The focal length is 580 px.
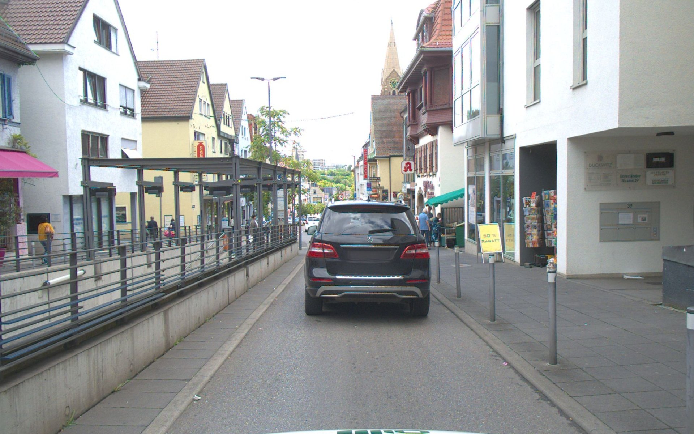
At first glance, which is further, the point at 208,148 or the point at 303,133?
the point at 208,148

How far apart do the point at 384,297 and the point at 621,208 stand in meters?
7.13

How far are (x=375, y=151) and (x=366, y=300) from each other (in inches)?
2237

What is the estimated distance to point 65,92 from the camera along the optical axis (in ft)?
80.6

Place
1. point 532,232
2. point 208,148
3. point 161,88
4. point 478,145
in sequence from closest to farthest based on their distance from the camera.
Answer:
point 532,232 < point 478,145 < point 161,88 < point 208,148

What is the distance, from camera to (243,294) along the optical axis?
35.7 feet

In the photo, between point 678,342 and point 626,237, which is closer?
point 678,342

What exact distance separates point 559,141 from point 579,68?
1.66m

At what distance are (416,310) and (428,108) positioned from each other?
21.1 meters

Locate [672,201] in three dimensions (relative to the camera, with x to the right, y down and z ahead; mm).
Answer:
(6929, -234, 12651)

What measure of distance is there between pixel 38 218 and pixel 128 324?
74.2 ft

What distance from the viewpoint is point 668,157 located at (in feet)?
41.1

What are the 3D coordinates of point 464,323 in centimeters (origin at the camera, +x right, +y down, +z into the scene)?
(161, 152, 844)

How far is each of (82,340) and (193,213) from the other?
41.8 metres

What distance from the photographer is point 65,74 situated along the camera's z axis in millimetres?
24589

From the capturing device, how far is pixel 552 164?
51.8 feet

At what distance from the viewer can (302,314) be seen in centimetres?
900

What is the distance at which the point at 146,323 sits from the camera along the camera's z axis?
19.0 feet

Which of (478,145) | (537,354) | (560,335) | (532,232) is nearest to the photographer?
(537,354)

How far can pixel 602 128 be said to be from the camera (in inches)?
433

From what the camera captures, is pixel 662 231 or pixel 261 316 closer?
pixel 261 316

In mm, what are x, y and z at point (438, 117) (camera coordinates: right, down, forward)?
(4188, -4431, 28343)

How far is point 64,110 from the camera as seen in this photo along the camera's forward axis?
24.7 meters
